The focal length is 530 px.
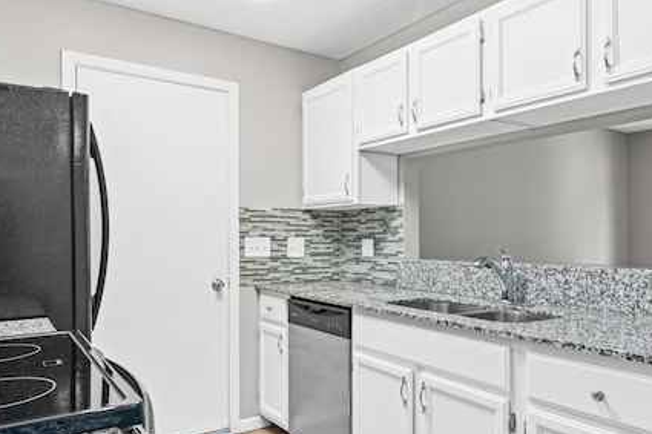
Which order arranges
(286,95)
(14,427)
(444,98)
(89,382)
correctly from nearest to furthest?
(14,427) → (89,382) → (444,98) → (286,95)

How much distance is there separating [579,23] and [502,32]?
34cm

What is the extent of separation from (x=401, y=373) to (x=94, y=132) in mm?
1957

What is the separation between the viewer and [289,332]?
2.92 m

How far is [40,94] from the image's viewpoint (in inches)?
77.3

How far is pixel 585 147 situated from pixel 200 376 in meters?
2.44

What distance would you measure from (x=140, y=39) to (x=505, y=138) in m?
2.01

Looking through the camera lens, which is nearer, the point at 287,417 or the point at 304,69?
the point at 287,417

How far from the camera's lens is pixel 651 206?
105 inches

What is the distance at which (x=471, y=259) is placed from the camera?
2980 millimetres

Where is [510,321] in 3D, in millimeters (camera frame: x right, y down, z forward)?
(786, 445, 2198)

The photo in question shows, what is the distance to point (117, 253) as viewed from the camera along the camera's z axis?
283 centimetres

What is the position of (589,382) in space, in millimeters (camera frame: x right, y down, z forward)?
(729, 458, 1407)

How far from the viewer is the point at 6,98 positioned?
1905mm

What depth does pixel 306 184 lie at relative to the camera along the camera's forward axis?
3.39 meters

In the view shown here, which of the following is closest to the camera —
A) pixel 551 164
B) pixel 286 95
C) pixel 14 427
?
pixel 14 427

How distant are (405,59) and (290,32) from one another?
3.03ft

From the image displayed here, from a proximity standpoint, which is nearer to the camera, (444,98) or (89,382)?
(89,382)

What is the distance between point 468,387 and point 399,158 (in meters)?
1.59

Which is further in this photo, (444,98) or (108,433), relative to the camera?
(444,98)

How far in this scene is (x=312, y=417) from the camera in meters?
2.68

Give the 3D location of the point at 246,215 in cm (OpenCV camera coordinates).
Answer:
(-48, -1, 325)

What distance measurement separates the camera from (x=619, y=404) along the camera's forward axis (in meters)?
1.33
